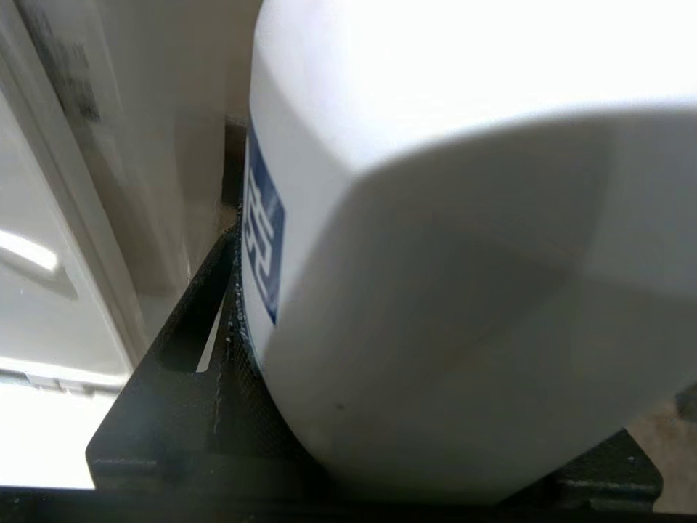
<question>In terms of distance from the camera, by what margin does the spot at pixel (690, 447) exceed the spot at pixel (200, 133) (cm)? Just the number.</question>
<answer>66.2</answer>
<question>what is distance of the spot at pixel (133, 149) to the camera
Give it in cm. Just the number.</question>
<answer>20.6</answer>
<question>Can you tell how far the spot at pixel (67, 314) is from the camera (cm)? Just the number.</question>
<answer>25.9</answer>
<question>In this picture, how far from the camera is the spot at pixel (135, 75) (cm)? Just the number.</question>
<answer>18.8</answer>
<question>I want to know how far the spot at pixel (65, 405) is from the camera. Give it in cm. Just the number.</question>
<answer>35.2</answer>
